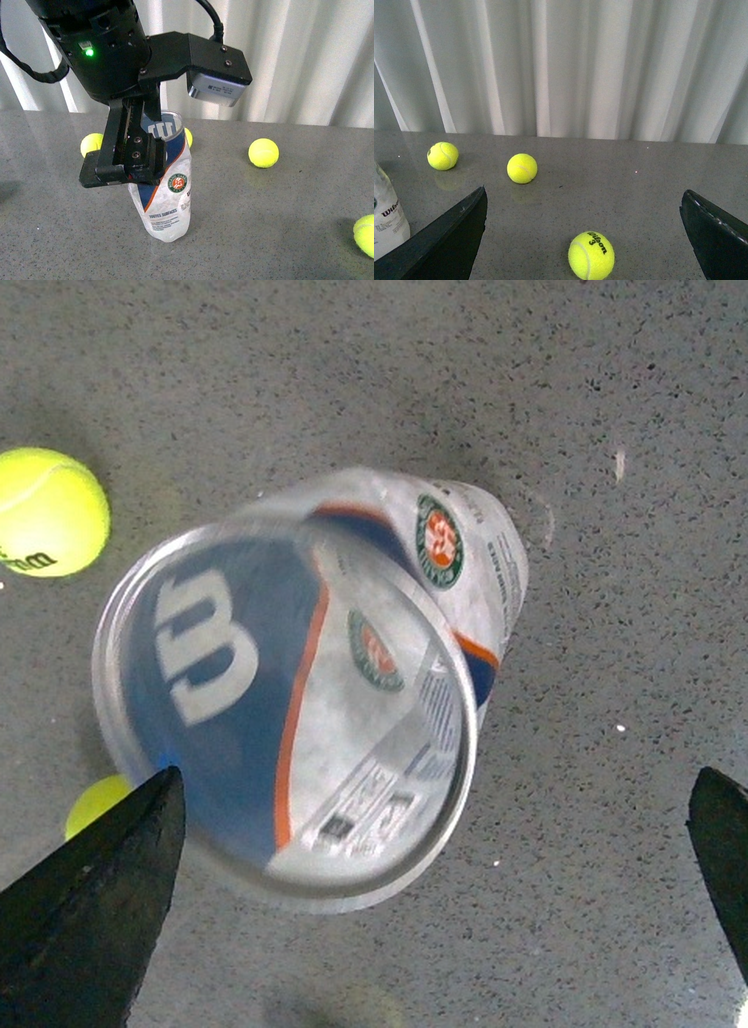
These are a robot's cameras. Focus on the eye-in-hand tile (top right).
<question>Tell me if the ball at pixel 591,254 is further right than the fingers. Format: JSON</question>
<answer>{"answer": true}</answer>
<question>How much reach is still needed along the approach axis to get level with the ball at pixel 591,254 in cm? Format: JSON</question>
<answer>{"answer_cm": 12.0}</answer>
<question>Teleop check: in the wrist view, should I jog up or down to line up with the ball at pixel 591,254, and how far in cm? Format: JSON Count up as positive.</question>
<answer>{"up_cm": -22.0}</answer>
